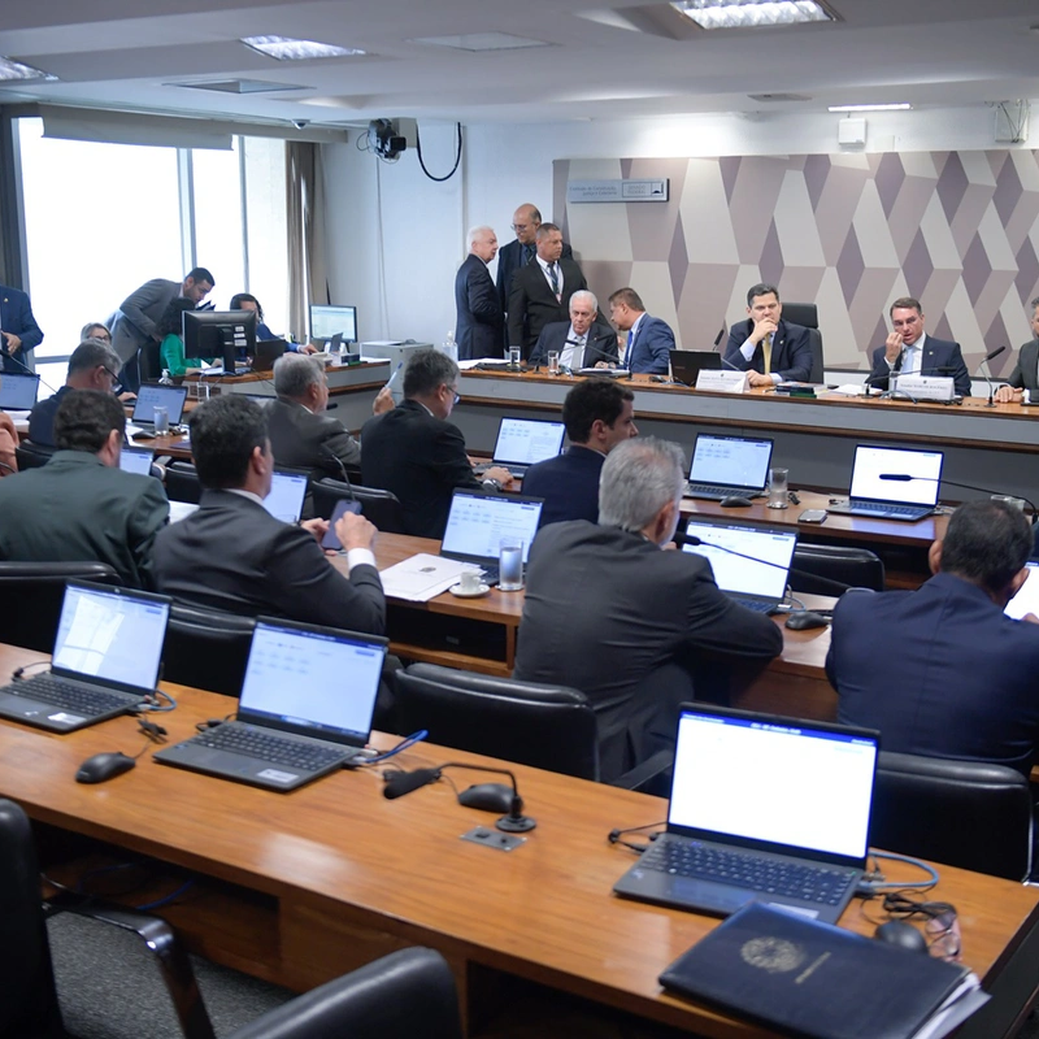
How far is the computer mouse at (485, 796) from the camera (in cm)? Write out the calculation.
Edge pixels: (458, 795), (513, 803)
Real size: about 9.7 cm
Size in pixels = sqrt((513 - 458)^2 + (803 - 795)^2) = 56 px
Focal length: about 1290 px
Depth = focal length * real size / size in pixels = 1290 * 9.7 / 56 = 223.4 cm
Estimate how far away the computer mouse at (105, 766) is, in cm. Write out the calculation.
Edge pixels: (76, 781), (132, 756)
Real size: about 11.5 cm
Size in pixels = sqrt((132 - 76)^2 + (781 - 756)^2) = 61 px
Depth = focal length * real size / size in pixels = 1290 * 11.5 / 61 = 243.2 cm
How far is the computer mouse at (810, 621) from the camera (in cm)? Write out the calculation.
Edge pixels: (785, 621), (829, 620)
Real size: about 11.9 cm
Size in pixels = sqrt((829 - 785)^2 + (621 - 620)^2) = 44 px
Depth = focal length * real size / size in pixels = 1290 * 11.9 / 44 = 348.9 cm
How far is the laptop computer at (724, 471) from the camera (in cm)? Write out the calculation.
Edge pixels: (689, 467), (770, 467)
Real size: about 34.8 cm
Size in pixels = 770 - 689 = 81 px
Depth = focal length * real size / size in pixels = 1290 * 34.8 / 81 = 554.2 cm
